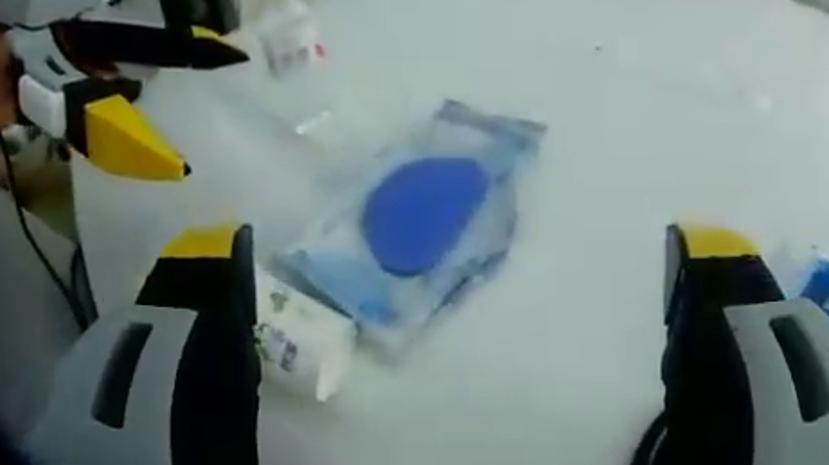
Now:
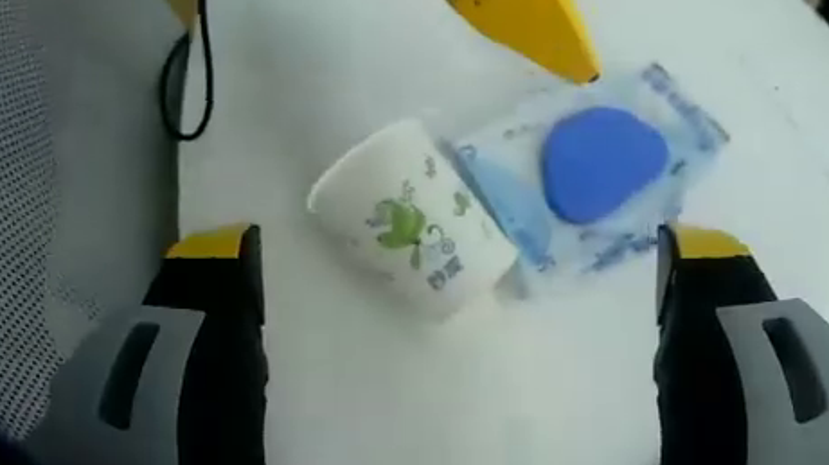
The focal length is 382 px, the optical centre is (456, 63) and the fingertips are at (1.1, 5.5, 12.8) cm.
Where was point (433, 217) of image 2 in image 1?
[261, 318]
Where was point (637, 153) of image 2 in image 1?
[454, 186]
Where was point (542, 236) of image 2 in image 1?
[383, 297]
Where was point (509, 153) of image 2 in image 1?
[335, 241]
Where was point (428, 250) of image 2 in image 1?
[269, 343]
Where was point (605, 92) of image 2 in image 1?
[403, 150]
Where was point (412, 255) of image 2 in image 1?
[261, 351]
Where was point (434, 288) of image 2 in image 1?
[288, 371]
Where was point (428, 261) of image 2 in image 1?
[273, 351]
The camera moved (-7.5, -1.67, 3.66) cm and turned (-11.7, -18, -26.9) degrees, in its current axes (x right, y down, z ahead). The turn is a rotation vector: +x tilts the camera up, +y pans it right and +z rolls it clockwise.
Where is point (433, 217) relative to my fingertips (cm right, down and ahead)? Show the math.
Match in image 1: (261, 318)
Lens distortion: too large to triangulate
Depth ≈ 14.5 cm
Right of the camera ≈ -0.9 cm
Down from the camera ≈ 6.2 cm
From the fingertips = (right, down, depth) - fingertips = (-0.9, 6.2, 14.5) - (1.1, 5.5, 12.8) = (-2.0, 0.7, 1.7) cm
Would the fingertips close on that exact spot? no
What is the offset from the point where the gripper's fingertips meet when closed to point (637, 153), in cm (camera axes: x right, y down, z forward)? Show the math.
Match in image 1: (454, 186)
Lens distortion: too large to triangulate
Depth ≈ 24.5 cm
Right of the camera ≈ 12.9 cm
Down from the camera ≈ 6.4 cm
From the fingertips = (right, down, depth) - fingertips = (12.9, 6.4, 24.5) - (1.1, 5.5, 12.8) = (11.8, 0.9, 11.7) cm
Would the fingertips close on that exact spot? no
